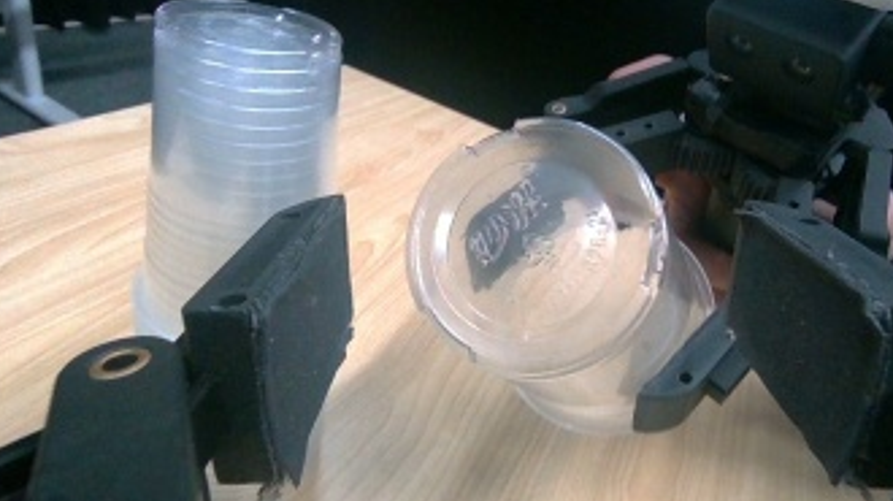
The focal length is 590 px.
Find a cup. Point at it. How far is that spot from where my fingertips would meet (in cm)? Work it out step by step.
Where the fingertips would meet: pixel (540, 253), depth: about 11.2 cm
Cup: pixel (561, 285), depth: about 10.7 cm
Forward = object depth - fingertip depth = 10.7 - 11.2 = -0.5 cm
Right of the fingertips: about 0.3 cm
Down from the fingertips: about 0.6 cm
Total distance = sqrt(forward^2 + right^2 + down^2) = sqrt((-0.5)^2 + 0.3^2 + 0.6^2) = 0.8 cm
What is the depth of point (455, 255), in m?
0.11
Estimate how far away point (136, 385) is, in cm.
6.1
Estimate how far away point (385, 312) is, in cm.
35.0
